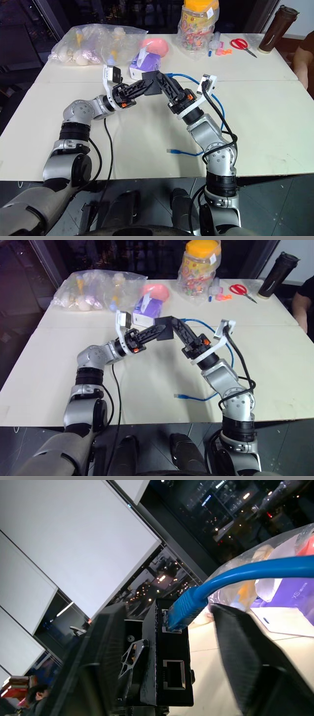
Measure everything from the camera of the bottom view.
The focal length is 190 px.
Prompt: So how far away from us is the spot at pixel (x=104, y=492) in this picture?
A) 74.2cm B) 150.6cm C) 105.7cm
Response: C) 105.7cm

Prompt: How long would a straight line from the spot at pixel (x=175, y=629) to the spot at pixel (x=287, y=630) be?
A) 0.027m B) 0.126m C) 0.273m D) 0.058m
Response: C) 0.273m

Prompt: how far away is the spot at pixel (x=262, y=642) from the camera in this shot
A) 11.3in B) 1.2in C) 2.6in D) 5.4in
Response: C) 2.6in

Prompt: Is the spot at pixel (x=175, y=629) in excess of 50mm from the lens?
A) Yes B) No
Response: A) Yes

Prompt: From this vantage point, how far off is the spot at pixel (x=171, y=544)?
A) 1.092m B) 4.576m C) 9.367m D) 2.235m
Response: A) 1.092m

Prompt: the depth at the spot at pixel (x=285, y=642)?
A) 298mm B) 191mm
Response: A) 298mm

